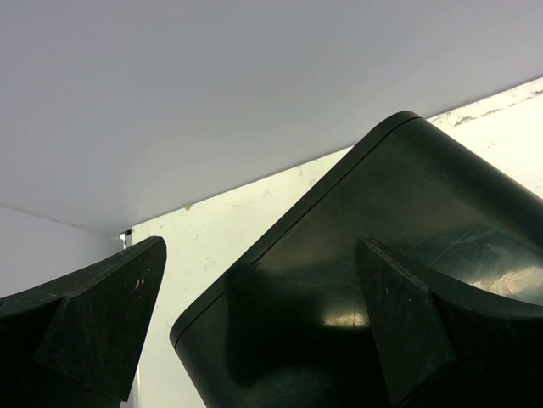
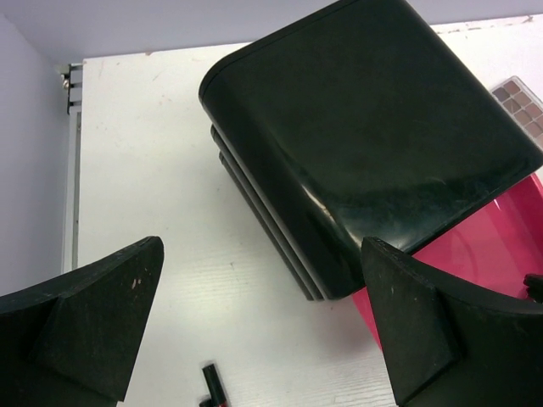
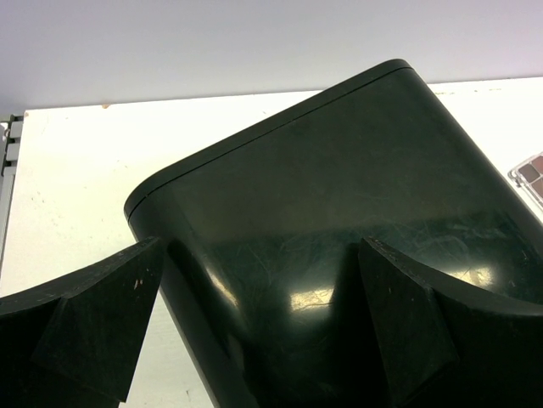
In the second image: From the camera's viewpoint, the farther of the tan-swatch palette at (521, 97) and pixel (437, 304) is the tan-swatch palette at (521, 97).
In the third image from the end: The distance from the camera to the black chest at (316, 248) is 16.2 centimetres.
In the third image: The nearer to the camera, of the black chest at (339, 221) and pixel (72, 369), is pixel (72, 369).
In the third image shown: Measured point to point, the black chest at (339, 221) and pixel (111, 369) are 10.6 centimetres apart.
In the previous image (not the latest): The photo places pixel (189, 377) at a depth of 34.7 centimetres.
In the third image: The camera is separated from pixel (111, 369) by 10.2 centimetres.
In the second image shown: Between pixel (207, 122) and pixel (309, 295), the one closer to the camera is pixel (309, 295).
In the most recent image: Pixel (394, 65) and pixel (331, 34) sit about 16.2 centimetres from each other.
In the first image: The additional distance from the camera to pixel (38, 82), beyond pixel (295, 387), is 6.4 centimetres.
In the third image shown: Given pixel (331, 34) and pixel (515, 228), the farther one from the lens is pixel (331, 34).
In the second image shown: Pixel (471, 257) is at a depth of 25.5 centimetres.
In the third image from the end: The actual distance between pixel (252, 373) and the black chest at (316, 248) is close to 6.7 centimetres.
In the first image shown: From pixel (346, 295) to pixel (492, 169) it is 9.0 centimetres.
